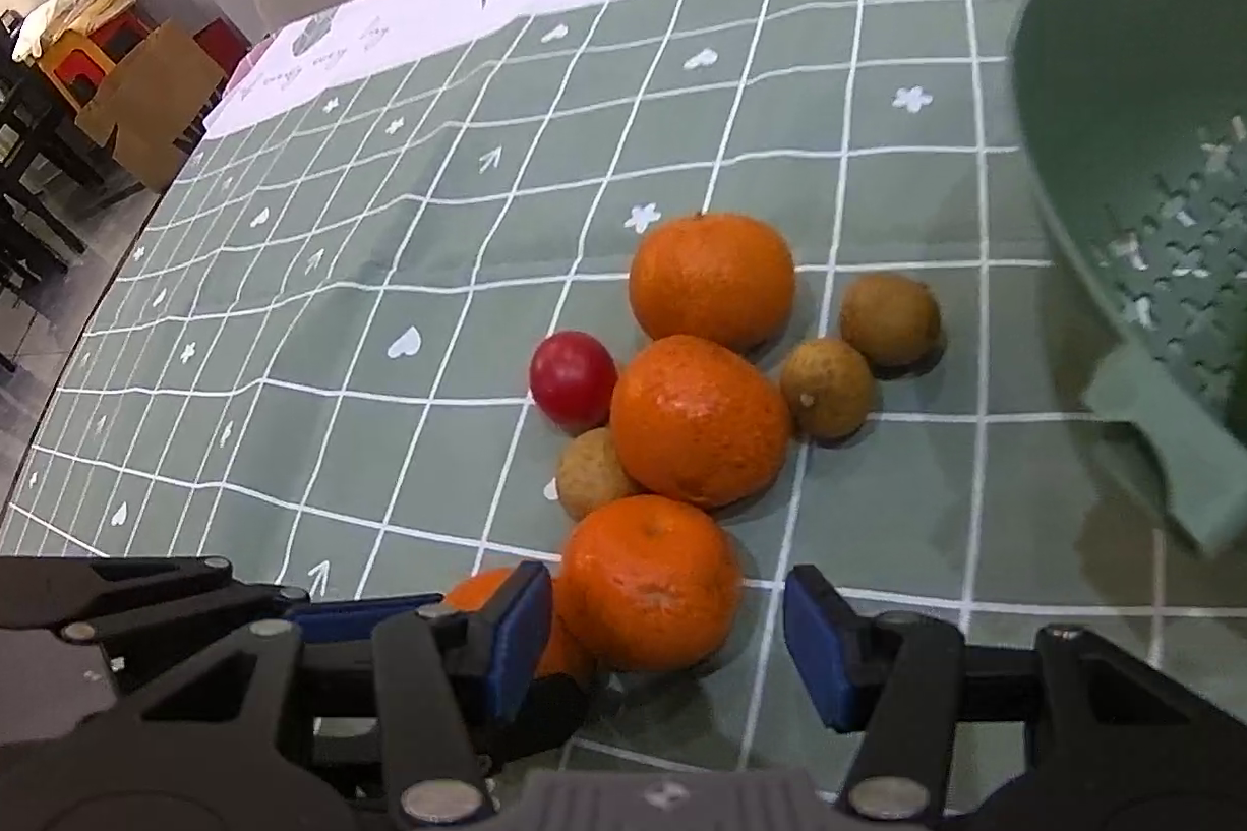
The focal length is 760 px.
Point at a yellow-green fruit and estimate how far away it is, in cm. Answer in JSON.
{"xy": [829, 387], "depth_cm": 18.7}
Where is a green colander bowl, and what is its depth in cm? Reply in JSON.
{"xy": [1201, 42], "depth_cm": 16.5}
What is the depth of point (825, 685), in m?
0.10
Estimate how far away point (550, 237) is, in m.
0.28
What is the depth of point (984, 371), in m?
0.19
